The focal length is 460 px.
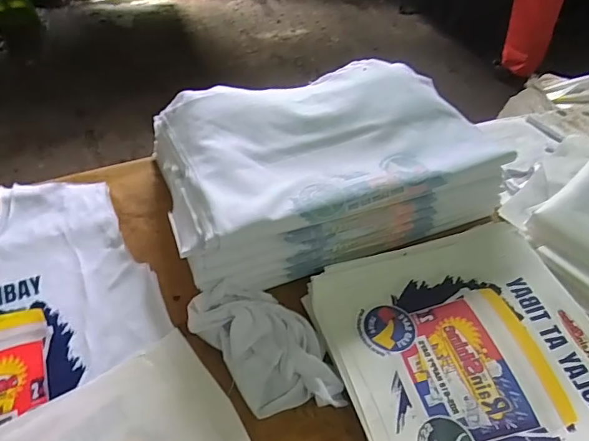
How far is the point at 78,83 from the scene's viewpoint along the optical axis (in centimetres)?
254.5

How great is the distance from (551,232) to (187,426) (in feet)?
2.29

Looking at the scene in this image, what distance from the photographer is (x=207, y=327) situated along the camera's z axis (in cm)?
65.4

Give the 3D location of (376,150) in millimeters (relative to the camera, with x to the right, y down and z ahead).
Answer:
(140, -120, 789)

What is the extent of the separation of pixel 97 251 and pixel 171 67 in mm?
2248

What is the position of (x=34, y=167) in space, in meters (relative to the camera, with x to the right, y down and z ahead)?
(-1.143, -0.232, 2.027)

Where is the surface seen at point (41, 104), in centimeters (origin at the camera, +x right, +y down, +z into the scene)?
(-126.6, -57.9, 230.6)

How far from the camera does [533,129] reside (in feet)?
3.90

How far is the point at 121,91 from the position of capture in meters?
2.50

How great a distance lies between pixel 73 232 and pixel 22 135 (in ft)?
5.40

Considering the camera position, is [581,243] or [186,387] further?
[581,243]

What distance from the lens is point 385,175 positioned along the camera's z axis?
748 mm

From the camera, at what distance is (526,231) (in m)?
0.86

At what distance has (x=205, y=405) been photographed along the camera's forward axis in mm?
605

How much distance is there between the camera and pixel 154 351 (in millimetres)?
639

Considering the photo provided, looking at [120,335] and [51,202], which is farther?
[51,202]

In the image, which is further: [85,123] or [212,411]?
[85,123]

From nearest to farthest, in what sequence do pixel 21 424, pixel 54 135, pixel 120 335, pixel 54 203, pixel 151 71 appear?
pixel 21 424
pixel 120 335
pixel 54 203
pixel 54 135
pixel 151 71

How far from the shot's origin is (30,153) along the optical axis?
206.2cm

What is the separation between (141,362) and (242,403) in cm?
14.9

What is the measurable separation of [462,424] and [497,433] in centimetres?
4.3

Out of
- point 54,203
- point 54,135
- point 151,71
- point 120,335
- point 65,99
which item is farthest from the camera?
point 151,71

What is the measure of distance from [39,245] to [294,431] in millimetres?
499
